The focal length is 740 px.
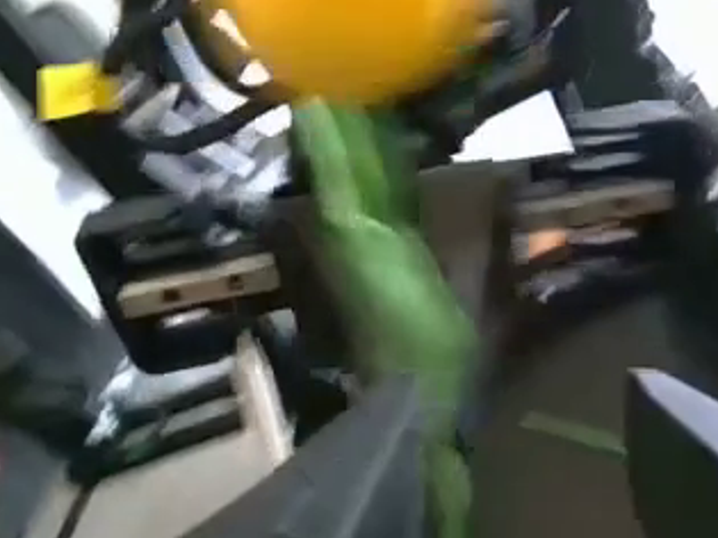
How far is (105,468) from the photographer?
0.76 metres

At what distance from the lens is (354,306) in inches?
7.44

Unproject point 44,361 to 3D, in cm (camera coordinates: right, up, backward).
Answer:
(-28.5, -8.5, -72.8)

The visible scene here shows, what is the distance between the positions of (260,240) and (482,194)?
65 mm

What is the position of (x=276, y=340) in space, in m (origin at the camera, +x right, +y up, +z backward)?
(-0.066, -0.060, -0.635)

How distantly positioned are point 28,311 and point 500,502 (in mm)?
2515

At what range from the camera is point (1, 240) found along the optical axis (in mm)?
2694

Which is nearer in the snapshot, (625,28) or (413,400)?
(413,400)

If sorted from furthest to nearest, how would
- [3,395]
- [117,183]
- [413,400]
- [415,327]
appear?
1. [3,395]
2. [117,183]
3. [415,327]
4. [413,400]

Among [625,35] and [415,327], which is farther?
[625,35]

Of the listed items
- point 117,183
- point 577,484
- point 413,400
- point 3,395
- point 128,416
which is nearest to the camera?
point 413,400

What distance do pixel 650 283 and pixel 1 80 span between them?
48.0cm

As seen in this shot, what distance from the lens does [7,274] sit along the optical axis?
105.45 inches

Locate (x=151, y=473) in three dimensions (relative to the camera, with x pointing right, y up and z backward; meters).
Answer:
(-0.193, -0.194, -0.734)

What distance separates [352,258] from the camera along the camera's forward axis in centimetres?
19.6

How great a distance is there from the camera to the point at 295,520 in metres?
0.06

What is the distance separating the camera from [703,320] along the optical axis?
0.51m

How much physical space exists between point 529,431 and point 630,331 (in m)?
0.11

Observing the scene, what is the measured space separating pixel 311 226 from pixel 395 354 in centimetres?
4.4

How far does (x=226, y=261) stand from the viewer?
0.763 feet

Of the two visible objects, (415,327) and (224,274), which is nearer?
(415,327)

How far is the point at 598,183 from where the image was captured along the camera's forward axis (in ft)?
0.77

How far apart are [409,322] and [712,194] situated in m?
0.44
